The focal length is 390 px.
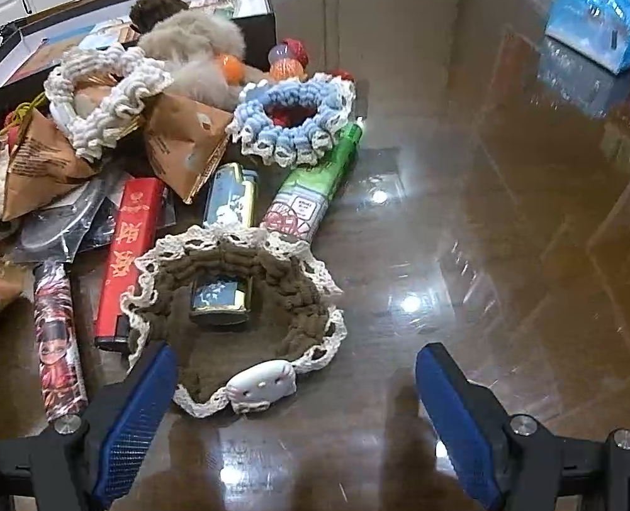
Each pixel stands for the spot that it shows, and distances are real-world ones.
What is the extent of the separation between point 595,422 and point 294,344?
0.123 m

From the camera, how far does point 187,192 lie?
0.164 metres

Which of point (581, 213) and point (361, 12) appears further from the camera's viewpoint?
point (361, 12)

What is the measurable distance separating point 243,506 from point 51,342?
93 mm

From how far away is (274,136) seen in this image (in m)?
0.163

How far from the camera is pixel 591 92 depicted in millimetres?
248

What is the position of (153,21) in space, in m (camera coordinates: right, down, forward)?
(-0.101, -0.149, 0.198)

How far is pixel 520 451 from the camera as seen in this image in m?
0.066

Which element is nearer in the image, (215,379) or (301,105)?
(215,379)

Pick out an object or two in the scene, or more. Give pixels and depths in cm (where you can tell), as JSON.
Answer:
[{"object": "glossy brown table", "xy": [491, 246], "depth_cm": 16.0}, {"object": "brown lace-edged scrunchie", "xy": [296, 309]}, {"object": "red lighter", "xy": [129, 240], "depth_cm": 14.5}, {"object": "blue box", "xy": [595, 20]}, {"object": "small lighter", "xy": [221, 300], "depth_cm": 13.2}]

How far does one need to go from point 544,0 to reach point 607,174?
0.438 m

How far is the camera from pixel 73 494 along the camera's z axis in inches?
1.96

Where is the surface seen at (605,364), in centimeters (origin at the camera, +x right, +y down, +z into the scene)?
(12.3, 4.7, 12.4)

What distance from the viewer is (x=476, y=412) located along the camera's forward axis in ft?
0.265

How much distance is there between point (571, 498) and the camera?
0.098 metres

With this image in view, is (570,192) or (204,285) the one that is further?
(570,192)

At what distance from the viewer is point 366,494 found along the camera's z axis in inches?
4.19

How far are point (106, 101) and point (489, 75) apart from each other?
0.849 ft
